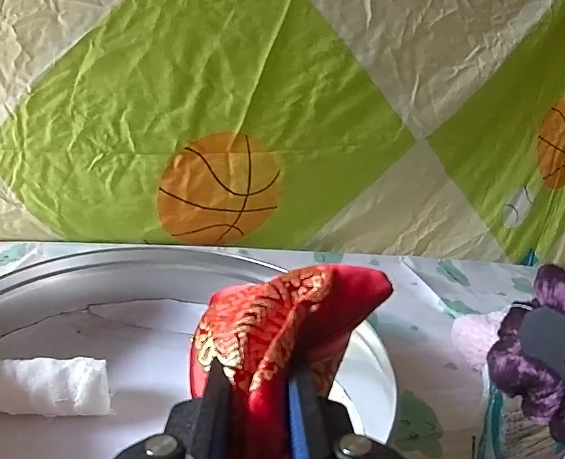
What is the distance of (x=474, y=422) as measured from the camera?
0.776 ft

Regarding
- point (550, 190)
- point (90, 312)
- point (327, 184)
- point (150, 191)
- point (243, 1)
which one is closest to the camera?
point (90, 312)

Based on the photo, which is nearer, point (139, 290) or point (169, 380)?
point (169, 380)

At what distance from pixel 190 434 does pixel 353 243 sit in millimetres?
480

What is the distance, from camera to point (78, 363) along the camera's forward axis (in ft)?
0.662

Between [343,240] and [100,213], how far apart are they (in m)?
0.318

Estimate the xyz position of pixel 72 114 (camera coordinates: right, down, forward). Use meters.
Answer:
(-0.235, -0.136, 0.399)

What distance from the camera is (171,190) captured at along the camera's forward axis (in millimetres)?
455

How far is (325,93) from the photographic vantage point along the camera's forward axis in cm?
44.5

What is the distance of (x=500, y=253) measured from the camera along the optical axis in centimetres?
58.4

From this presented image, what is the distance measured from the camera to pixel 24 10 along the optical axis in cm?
34.2

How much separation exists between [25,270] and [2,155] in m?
0.237

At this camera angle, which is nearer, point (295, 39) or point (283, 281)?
point (283, 281)

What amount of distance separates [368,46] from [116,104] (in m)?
0.297

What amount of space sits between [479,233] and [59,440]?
596 millimetres

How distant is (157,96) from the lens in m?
0.412

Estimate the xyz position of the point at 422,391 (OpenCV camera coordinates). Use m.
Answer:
(0.107, 0.119, 0.270)

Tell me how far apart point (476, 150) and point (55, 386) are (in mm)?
570

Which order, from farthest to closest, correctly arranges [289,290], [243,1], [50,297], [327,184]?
[327,184] > [243,1] > [50,297] > [289,290]

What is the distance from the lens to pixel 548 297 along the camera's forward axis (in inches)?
4.25

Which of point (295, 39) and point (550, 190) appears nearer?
point (295, 39)

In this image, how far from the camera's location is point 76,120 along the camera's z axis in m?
0.402

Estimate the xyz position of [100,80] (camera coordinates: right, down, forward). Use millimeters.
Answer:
(-199, -171, 393)
